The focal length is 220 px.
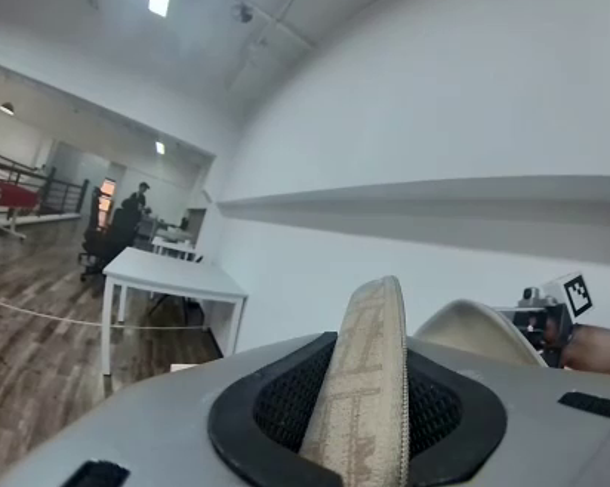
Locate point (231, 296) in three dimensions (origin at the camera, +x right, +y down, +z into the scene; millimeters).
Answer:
(-578, 418, 1750)

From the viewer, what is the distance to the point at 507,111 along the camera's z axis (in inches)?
15.16

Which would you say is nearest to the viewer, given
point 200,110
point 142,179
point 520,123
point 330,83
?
point 520,123

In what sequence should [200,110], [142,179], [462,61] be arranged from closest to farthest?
[462,61], [200,110], [142,179]

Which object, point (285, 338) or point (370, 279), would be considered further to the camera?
point (285, 338)

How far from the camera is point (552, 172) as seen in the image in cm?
29.1

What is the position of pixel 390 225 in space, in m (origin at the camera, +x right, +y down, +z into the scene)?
(0.340, -0.070, 0.848)

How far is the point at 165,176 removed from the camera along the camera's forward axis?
5.476m

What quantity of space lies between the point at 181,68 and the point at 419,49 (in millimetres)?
3375

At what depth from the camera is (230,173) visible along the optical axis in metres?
2.810

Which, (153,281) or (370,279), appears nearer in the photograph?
(370,279)

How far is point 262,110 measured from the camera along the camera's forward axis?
7.956 ft

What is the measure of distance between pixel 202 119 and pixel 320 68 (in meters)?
2.168

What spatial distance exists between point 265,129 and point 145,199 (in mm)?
4974

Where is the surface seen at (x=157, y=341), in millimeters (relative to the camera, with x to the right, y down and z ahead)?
(-1462, 957, 2000)

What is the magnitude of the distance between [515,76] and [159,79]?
3.819 m

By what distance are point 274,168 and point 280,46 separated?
1.588 m

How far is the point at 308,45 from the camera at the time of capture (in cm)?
172.9

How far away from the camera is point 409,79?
0.699 metres

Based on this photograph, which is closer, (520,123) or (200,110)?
(520,123)

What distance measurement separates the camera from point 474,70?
46.9cm

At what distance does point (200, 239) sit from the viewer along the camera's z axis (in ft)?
10.717

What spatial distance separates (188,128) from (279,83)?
143.6cm
